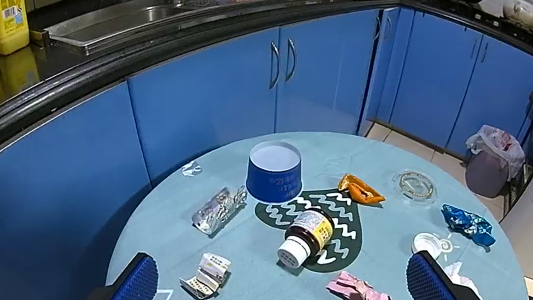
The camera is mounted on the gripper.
### What's the minimum gripper opening that fits around the blue paper cup near x=275, y=162?
(a) 3 inches (b) 5 inches
(a)

### I'd like the distance from the camera to the blue paper cup near x=275, y=162.
(a) 16 inches (b) 74 inches (c) 7 inches (d) 34 inches
(a)

### Checking: how far is the orange wrapper near x=362, y=193 from my camera right now?
(a) 10 inches (b) 17 inches (c) 6 inches (d) 3 inches
(b)

### Which sits closer to the camera, the pink wrapper near x=349, y=287 or the blue foil wrapper near x=472, y=225, in this frame?
(a) the pink wrapper (b) the blue foil wrapper
(a)

